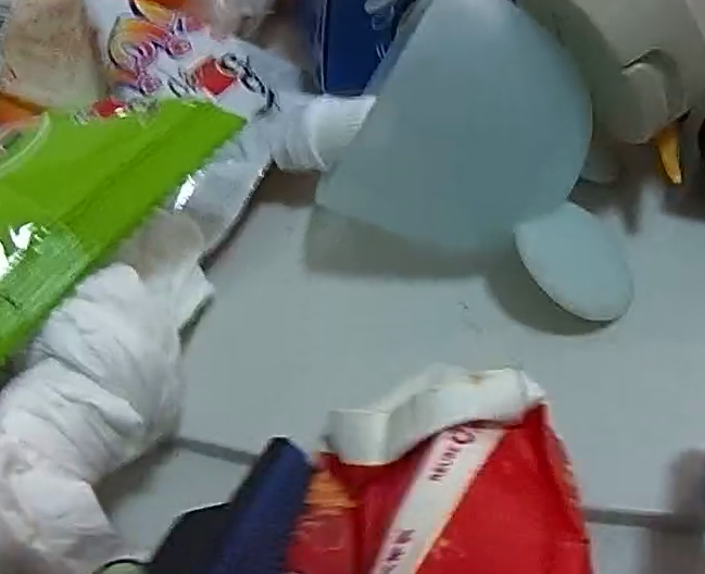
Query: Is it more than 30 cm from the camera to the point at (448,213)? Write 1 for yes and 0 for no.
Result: 0
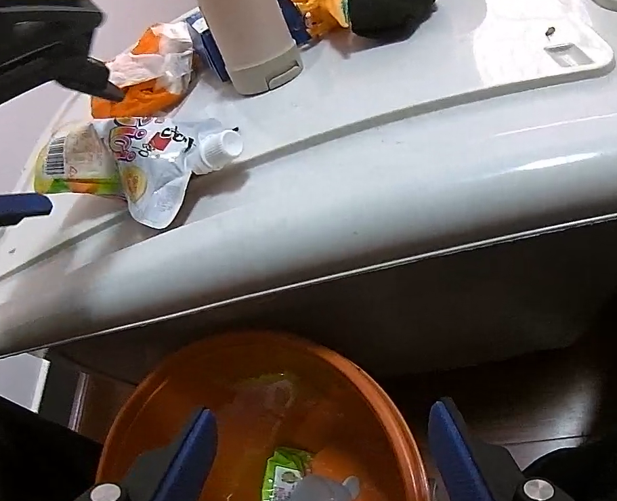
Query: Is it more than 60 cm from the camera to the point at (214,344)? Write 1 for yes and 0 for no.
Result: 0
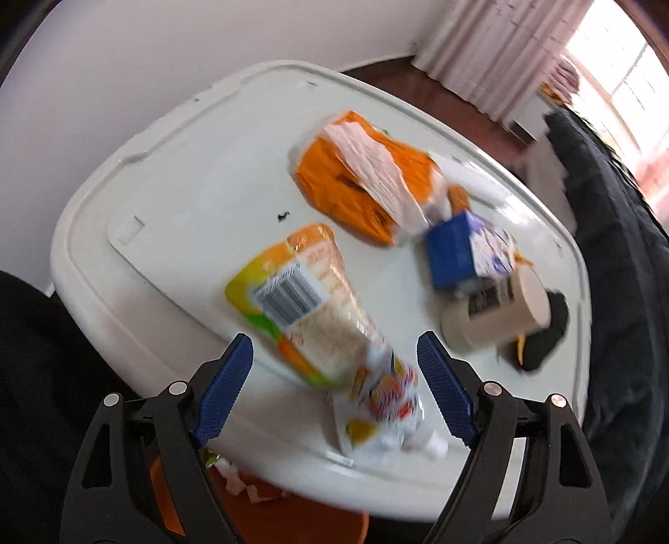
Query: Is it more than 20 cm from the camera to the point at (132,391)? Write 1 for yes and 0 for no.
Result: 0
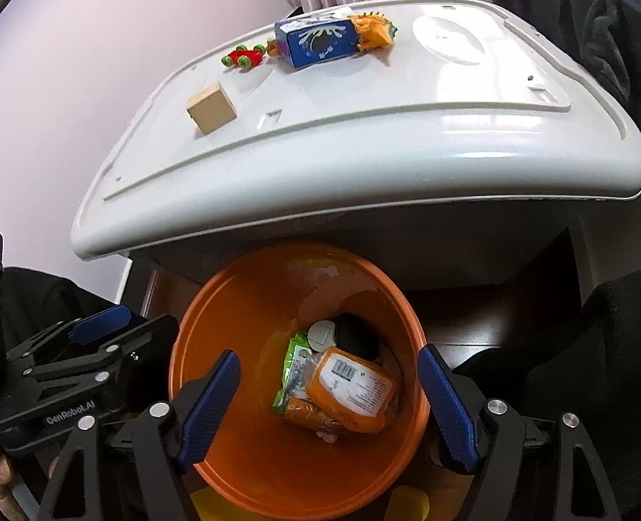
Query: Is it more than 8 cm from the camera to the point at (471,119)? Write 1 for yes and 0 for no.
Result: 1
